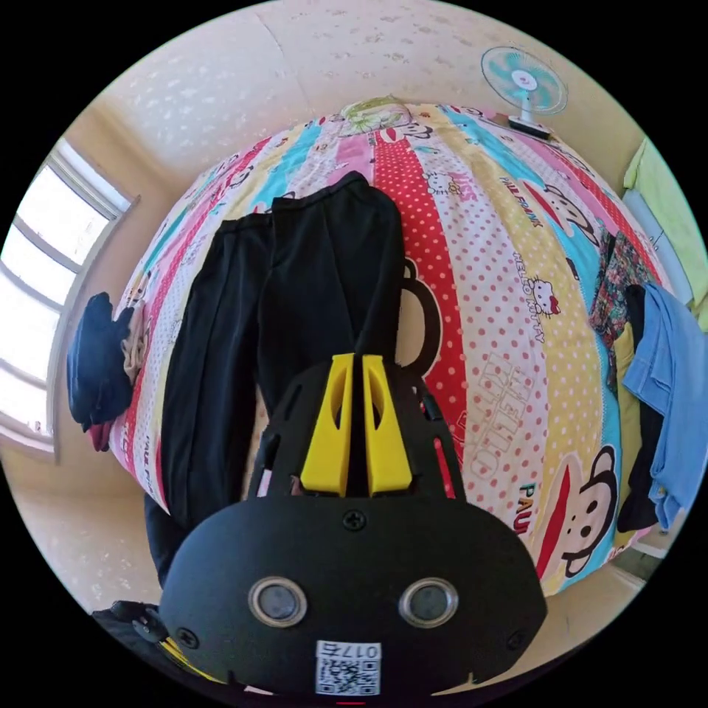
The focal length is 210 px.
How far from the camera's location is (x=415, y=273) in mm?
212

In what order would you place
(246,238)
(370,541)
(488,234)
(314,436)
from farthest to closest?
(246,238)
(488,234)
(314,436)
(370,541)

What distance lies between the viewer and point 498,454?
14.9 cm

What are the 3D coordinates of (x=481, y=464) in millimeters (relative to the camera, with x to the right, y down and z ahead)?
(115, 93, 152)

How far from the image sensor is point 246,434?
21.5 cm

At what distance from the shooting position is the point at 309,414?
0.268 feet

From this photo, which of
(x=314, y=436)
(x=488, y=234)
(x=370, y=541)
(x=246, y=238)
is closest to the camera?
(x=370, y=541)

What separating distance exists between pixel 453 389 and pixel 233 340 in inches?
10.34

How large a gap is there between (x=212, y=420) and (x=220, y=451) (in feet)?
0.153

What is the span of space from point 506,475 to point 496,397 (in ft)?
0.246

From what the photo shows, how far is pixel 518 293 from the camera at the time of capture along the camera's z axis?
6.94 inches

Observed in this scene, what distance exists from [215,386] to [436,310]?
0.287 metres

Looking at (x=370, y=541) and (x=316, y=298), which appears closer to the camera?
(x=370, y=541)

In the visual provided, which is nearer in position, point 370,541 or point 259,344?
point 370,541

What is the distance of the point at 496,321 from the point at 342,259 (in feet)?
0.612

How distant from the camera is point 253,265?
0.877ft

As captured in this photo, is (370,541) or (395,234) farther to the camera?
(395,234)

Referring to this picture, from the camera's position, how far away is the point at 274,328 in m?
0.224

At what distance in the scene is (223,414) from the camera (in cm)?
21.2

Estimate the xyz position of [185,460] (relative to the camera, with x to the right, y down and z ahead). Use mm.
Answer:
(-248, 147, 223)

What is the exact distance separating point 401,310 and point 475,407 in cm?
11.9

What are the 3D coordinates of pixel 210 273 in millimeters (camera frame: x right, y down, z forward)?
(-263, -160, 306)

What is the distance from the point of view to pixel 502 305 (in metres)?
0.179
